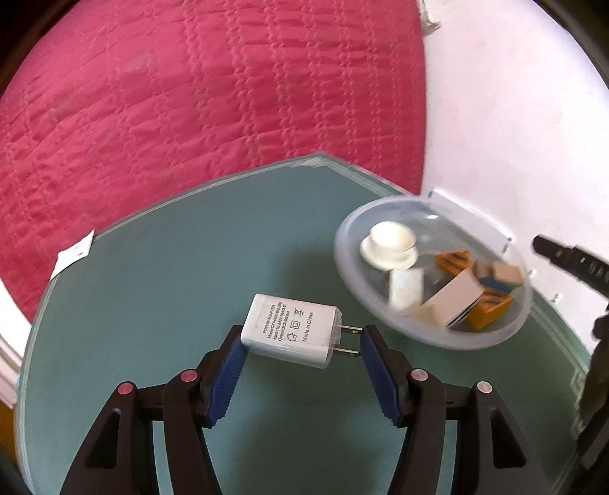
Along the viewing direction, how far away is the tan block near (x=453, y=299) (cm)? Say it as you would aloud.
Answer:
seventeen centimetres
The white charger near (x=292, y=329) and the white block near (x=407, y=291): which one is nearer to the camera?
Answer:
the white charger
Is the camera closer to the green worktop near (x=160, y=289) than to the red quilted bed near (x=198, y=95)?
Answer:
yes
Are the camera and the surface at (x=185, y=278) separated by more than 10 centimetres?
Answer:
yes
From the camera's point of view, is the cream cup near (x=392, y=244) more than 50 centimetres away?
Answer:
no
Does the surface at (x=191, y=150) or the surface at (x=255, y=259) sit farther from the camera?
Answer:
the surface at (x=191, y=150)
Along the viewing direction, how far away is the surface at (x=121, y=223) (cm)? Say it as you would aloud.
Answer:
forty-one centimetres
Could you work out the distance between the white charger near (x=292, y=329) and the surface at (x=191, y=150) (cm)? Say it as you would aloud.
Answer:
fifty-four centimetres
